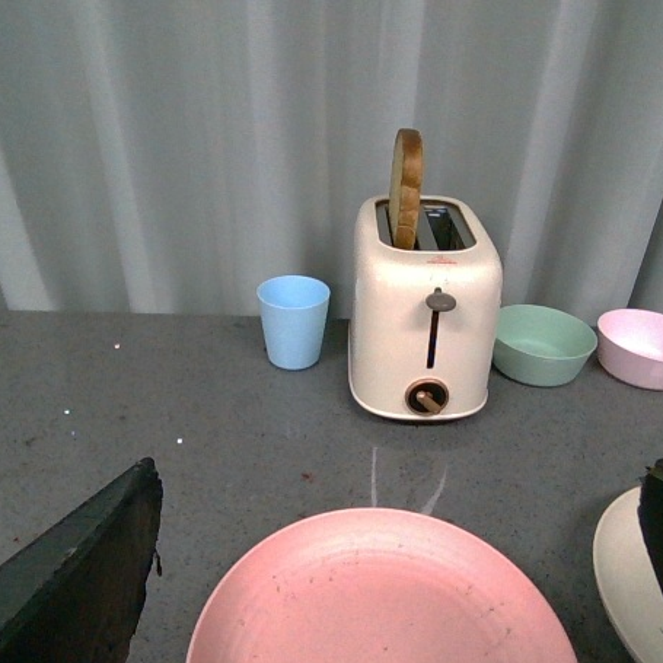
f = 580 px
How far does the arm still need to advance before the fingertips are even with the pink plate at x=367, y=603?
18.3 centimeters
